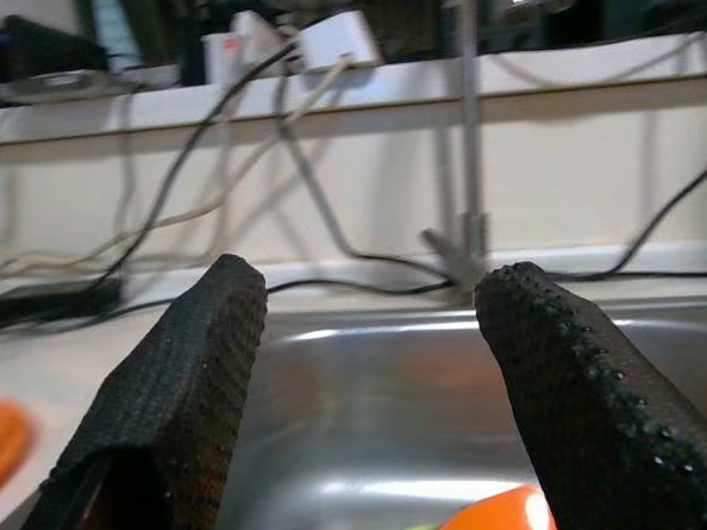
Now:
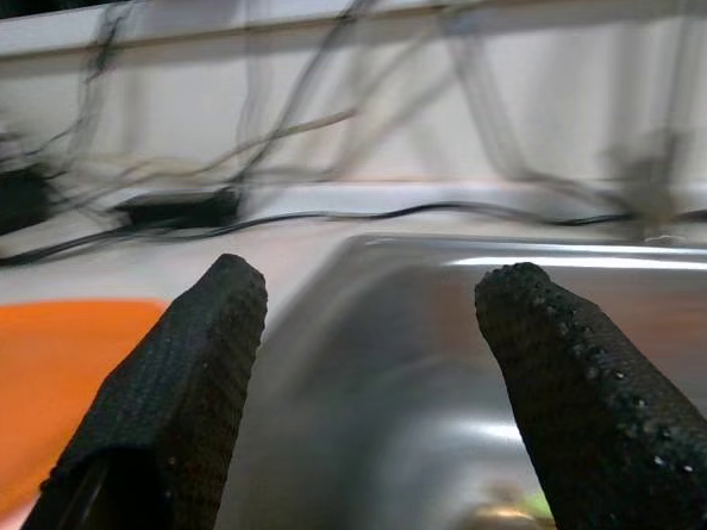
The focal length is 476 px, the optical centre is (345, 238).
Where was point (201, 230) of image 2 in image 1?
[78, 319]
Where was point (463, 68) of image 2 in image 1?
[307, 165]
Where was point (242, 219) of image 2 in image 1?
[121, 306]
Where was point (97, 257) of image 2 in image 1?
out of view
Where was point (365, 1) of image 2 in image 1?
[223, 110]
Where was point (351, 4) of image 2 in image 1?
[210, 112]
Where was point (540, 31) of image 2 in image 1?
[371, 133]
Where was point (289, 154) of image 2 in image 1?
[165, 242]
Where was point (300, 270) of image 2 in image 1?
hidden
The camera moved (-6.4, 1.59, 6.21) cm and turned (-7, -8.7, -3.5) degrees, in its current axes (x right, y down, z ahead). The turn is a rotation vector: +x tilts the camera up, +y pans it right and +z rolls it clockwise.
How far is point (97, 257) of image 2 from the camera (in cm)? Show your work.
Same point in image 1: out of view, so can't triangulate
Estimated depth ≈ 46.2 cm
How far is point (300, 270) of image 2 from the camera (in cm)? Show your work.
Same point in image 1: hidden, so can't triangulate
Estimated depth ≈ 40.1 cm
